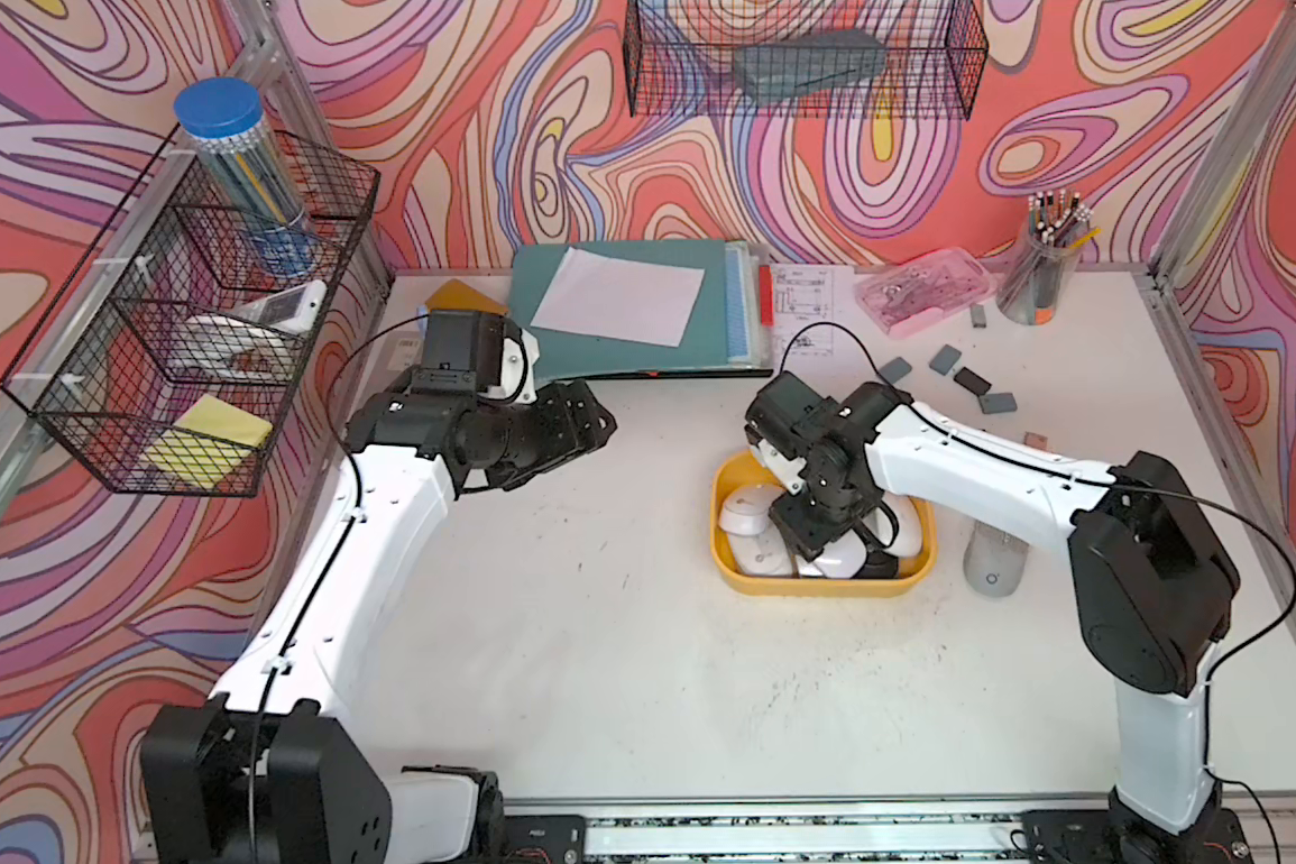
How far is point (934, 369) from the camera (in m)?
1.11
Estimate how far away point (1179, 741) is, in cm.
57.1
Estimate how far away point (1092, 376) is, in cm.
110.8
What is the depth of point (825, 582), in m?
0.89
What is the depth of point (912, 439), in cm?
62.2
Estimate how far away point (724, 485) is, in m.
0.94
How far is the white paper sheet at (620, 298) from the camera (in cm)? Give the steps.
Actual size ≈ 21.5 cm
Opposite edges: (547, 285), (694, 310)
Size in pixels = √((694 - 547)² + (310 - 285)²) = 149 px
Focal length ≈ 820 px
Depth = focal length · actual size / size in pixels = 820 · 21.5 / 149 = 118.3 cm
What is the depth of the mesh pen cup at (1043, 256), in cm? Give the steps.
Actual size ≈ 19.4 cm
Opposite edges: (1022, 323), (1064, 188)
Size in pixels = √((1064 - 1022)² + (323 - 188)²) = 141 px
Depth = focal length · actual size / size in pixels = 820 · 19.4 / 141 = 112.8 cm
